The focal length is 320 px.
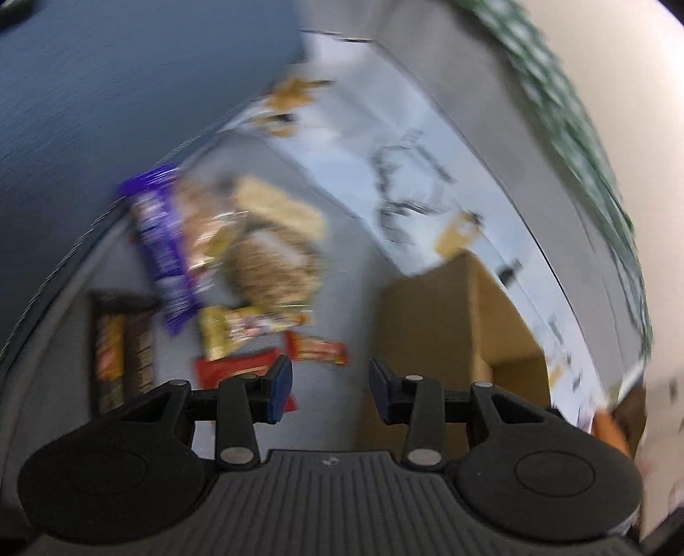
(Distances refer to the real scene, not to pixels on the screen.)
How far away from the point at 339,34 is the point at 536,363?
59.4 centimetres

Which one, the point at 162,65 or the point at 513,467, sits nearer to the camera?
the point at 513,467

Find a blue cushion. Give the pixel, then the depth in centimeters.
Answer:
[106, 94], 10.1 centimeters

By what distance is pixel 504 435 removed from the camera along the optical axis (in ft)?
0.205

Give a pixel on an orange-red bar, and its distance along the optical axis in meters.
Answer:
[318,348], 0.301 meters

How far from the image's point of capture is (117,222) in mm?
208

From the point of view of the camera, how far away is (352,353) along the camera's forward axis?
0.346 meters

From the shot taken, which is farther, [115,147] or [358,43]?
[358,43]

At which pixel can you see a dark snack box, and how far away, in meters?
[123, 343], 0.177 meters

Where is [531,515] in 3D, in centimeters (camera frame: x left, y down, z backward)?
(-3.5, 4.2, -3.8)

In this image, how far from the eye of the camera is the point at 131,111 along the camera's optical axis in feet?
0.410

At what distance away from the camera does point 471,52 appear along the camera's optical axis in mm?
400

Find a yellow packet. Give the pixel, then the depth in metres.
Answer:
(243,328), 0.240 metres

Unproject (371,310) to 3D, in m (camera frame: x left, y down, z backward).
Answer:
(-0.037, 0.040, -0.395)

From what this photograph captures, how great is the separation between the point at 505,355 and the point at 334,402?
1.110ft

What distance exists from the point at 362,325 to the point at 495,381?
30.9 cm

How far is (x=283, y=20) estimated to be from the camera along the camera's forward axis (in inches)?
10.47

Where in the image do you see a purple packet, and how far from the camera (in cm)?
[159, 244], 18.9 cm

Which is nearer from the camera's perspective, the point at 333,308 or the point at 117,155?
the point at 117,155

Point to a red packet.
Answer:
[234,369]

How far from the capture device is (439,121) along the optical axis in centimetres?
48.5

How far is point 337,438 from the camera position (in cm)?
28.7

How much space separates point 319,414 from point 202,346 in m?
0.128
